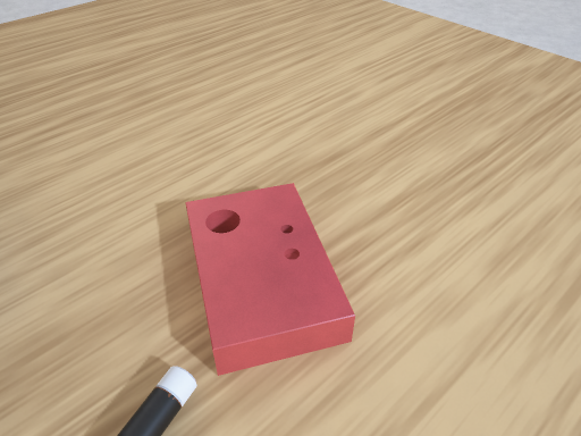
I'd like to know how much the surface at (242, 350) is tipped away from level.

approximately 90°

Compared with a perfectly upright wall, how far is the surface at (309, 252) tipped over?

approximately 90°

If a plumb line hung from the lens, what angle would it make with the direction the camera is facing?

approximately 48°

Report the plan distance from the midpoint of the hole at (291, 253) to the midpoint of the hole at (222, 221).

approximately 2 inches

